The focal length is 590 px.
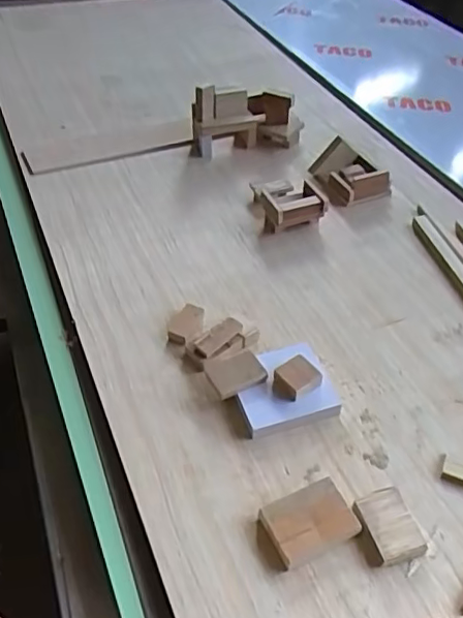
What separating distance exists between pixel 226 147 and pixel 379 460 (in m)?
0.706

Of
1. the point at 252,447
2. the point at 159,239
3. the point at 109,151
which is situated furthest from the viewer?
the point at 109,151

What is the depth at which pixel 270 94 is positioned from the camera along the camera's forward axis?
1.085 m

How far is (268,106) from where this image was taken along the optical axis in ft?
3.638

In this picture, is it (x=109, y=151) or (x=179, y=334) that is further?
(x=109, y=151)

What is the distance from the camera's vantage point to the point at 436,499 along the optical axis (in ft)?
1.994

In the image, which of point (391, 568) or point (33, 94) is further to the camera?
point (33, 94)

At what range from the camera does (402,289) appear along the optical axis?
0.823 metres

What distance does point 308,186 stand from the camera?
3.138 ft

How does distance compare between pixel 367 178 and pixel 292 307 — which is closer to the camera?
pixel 292 307

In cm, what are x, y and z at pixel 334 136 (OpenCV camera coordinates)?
(18.5, -30.9, 105.1)

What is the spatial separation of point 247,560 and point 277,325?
0.312m

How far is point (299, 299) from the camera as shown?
0.809 m

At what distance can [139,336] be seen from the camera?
0.756m

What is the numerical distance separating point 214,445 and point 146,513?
101 millimetres

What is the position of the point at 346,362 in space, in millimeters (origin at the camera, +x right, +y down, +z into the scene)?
(146, 67, 740)

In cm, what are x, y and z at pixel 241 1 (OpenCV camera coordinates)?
(3.0, -90.5, 173.3)

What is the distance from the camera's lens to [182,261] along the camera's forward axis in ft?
2.836

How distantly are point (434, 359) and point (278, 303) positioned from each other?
0.218 metres

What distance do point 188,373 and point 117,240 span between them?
0.276 m

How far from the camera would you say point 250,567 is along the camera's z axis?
0.555 metres

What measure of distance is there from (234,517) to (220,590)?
67mm

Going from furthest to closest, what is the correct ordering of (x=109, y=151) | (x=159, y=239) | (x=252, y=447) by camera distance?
(x=109, y=151), (x=159, y=239), (x=252, y=447)
